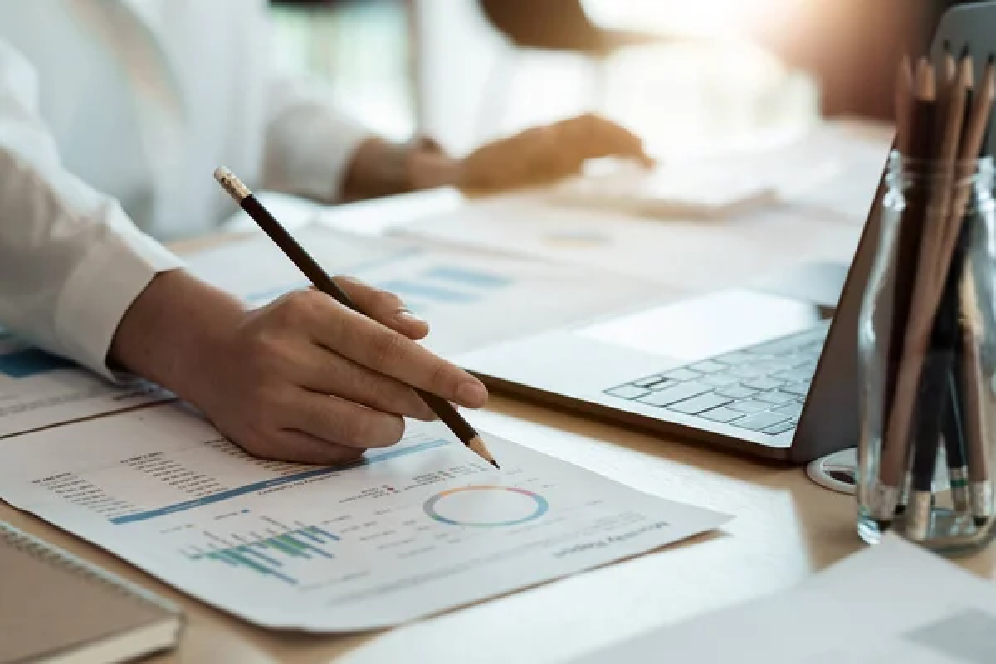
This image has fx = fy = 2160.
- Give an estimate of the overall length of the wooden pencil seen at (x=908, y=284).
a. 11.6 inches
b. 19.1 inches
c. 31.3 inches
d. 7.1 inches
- d
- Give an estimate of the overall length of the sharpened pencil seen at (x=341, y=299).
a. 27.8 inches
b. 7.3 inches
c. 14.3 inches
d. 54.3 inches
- b
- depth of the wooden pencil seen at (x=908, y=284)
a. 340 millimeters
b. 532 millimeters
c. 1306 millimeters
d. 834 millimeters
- d
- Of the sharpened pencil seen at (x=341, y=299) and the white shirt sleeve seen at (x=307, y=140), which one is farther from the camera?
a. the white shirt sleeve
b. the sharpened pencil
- a
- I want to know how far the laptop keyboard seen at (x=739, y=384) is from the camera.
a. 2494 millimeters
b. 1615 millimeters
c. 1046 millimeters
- c
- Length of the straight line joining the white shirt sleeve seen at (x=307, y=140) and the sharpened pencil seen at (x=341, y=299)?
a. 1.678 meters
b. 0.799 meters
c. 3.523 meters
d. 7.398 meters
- b
